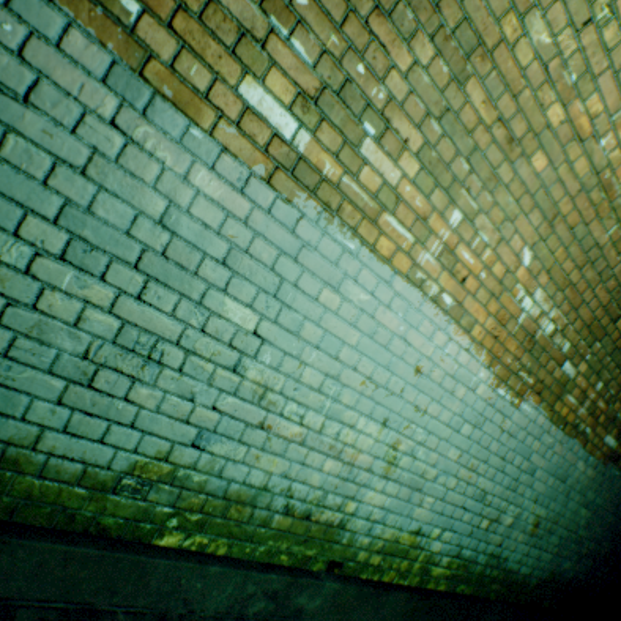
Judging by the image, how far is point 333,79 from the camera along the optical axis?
2.06 metres

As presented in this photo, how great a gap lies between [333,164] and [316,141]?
140 millimetres

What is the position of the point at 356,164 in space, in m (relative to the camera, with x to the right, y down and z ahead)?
(0.19, -0.64, 2.28)

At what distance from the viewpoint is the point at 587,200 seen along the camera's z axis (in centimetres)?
338

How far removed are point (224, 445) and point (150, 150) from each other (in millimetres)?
1297

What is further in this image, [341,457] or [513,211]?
[513,211]

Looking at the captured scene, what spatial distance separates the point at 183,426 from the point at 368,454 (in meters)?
1.27

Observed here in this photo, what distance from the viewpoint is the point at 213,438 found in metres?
2.19

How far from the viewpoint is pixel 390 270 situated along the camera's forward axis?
262cm

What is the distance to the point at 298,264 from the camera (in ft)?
7.34

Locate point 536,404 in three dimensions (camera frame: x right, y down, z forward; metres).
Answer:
(1.71, 0.72, 4.11)

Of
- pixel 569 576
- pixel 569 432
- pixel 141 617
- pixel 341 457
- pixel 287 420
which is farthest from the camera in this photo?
pixel 569 576

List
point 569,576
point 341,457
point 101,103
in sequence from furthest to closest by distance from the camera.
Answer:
1. point 569,576
2. point 341,457
3. point 101,103

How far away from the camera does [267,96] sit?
1.91 m

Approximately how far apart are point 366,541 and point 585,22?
300 cm

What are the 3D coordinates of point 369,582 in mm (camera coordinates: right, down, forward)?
(354, 1720, 3239)

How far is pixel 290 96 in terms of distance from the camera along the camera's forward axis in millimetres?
1970

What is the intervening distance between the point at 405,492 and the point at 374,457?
496 millimetres

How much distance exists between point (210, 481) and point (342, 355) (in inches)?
35.0

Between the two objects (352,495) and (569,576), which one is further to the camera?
(569,576)

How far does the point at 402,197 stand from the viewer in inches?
99.2

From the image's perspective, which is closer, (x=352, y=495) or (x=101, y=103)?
(x=101, y=103)

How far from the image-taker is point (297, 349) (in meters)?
2.37
